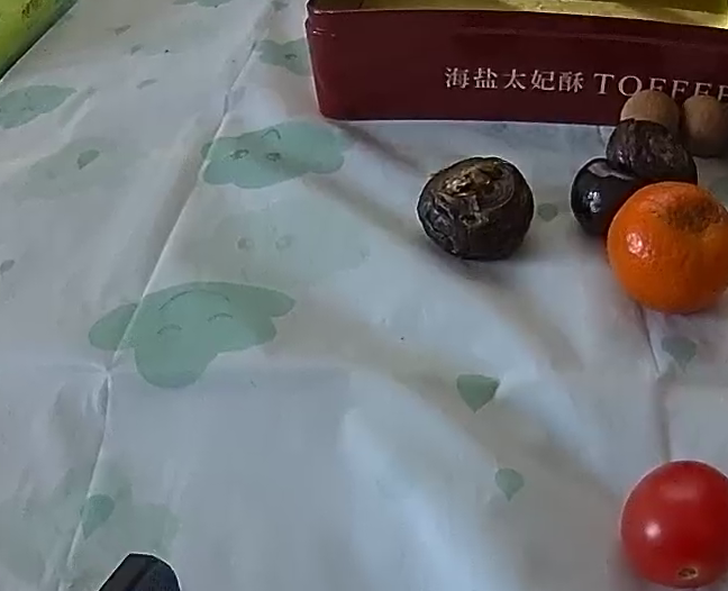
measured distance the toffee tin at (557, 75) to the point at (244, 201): 133 mm
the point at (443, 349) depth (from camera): 203 mm
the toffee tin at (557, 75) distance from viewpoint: 260 mm
